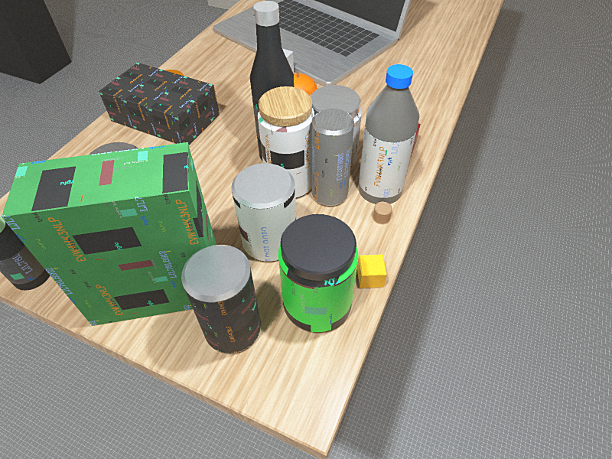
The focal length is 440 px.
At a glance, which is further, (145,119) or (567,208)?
(567,208)

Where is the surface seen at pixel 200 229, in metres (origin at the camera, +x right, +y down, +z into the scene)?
(-0.102, 0.000, 0.428)

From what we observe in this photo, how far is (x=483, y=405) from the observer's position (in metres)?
1.16

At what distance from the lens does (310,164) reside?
0.62 m

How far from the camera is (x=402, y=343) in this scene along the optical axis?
1267 millimetres

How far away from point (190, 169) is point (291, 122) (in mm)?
175

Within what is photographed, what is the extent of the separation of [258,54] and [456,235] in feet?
3.71

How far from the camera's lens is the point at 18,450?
110.1cm

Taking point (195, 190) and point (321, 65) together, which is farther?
point (321, 65)

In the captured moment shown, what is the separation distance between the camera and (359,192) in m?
0.65

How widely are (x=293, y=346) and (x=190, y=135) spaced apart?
1.307ft

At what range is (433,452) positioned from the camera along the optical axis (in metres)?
1.09

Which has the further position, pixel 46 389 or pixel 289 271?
pixel 46 389

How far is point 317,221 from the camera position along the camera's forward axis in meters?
0.46

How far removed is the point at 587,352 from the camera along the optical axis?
124.5cm

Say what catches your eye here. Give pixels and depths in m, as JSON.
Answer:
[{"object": "jar", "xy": [288, 133], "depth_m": 0.551}, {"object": "laptop", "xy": [327, 33], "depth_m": 0.930}, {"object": "block", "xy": [371, 271], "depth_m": 0.531}]

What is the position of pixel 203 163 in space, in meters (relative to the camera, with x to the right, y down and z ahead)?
(-0.162, -0.104, 0.700)

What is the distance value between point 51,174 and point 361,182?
38.8cm
